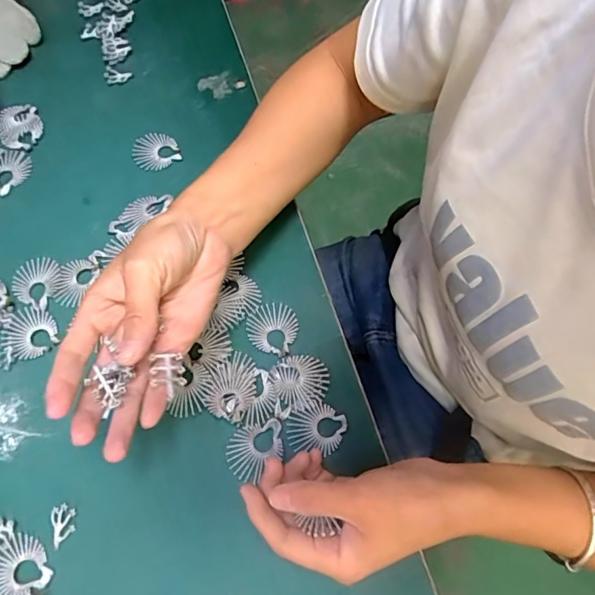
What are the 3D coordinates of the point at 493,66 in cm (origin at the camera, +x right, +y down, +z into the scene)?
(10.3, -12.1, 23.7)

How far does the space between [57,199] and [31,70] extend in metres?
0.17

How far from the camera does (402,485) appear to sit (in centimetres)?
25.6

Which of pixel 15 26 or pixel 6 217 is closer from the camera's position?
pixel 6 217

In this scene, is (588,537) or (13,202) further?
(13,202)

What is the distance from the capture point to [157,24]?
0.49 metres

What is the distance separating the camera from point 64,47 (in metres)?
0.47

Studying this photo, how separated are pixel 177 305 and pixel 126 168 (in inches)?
8.09

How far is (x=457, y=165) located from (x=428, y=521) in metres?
0.20

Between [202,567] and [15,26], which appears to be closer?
[202,567]

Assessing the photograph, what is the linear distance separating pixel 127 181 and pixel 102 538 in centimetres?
29.1

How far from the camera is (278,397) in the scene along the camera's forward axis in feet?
1.12

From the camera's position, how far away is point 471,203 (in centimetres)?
26.3

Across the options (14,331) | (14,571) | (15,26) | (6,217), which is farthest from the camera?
(15,26)

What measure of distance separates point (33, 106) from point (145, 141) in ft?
0.41

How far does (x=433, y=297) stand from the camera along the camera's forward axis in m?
0.38

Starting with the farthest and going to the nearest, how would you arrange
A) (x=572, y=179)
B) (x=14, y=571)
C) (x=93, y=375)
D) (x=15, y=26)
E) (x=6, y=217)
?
(x=15, y=26) > (x=6, y=217) > (x=14, y=571) > (x=93, y=375) > (x=572, y=179)

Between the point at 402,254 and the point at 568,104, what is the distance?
0.849 feet

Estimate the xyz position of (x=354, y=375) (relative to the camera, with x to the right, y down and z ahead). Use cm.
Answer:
(4.4, 6.1, 35.1)

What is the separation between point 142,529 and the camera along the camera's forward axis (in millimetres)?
315

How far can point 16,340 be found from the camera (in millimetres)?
360

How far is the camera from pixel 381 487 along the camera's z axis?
25.5cm

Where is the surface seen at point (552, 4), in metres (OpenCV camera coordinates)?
(0.118, -0.136, 0.210)
